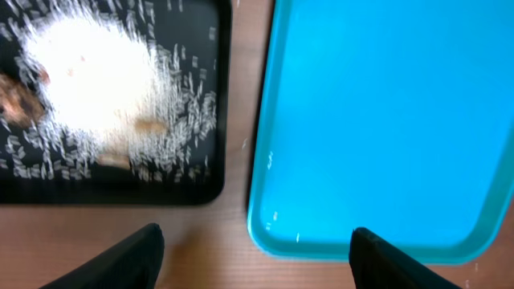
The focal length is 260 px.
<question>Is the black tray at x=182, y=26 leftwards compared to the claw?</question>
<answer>yes</answer>
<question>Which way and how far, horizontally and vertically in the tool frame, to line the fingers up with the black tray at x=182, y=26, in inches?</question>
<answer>Aligning the claw with the black tray at x=182, y=26 in the gripper frame takes 2.5 inches left and 2.6 inches up.</answer>
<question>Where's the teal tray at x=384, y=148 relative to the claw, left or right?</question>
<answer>For the teal tray at x=384, y=148, it's right.</answer>
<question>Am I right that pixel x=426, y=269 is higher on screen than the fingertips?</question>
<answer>No.</answer>
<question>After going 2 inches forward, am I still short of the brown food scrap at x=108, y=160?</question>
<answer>yes</answer>
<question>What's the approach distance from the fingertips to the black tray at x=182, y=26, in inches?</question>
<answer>About 6.9 inches along the axis.</answer>
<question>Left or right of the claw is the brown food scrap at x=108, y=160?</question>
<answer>Left!</answer>
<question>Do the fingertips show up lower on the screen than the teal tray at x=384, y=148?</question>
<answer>Yes.</answer>
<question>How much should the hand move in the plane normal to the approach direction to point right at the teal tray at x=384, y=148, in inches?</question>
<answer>Aligning the claw with the teal tray at x=384, y=148 in gripper coordinates takes 5.3 inches right and 2.1 inches down.</answer>
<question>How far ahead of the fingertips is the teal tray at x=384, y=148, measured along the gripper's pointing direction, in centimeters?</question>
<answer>Roughly 17.7 centimeters ahead of the tips.</answer>
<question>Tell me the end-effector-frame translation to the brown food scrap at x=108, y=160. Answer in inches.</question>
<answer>It's 5.5 inches left, 1.8 inches down and 5.5 inches forward in the gripper's frame.</answer>
